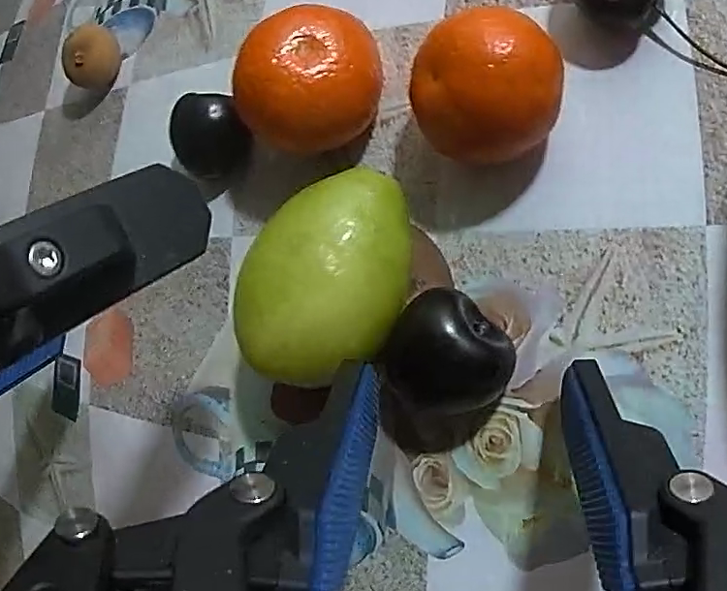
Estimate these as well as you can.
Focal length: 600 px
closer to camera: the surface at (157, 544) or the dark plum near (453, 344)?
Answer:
The surface at (157, 544), I think.
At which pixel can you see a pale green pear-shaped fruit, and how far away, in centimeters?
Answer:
(322, 276), 13 cm
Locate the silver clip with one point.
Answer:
This photo doesn't show any silver clip.
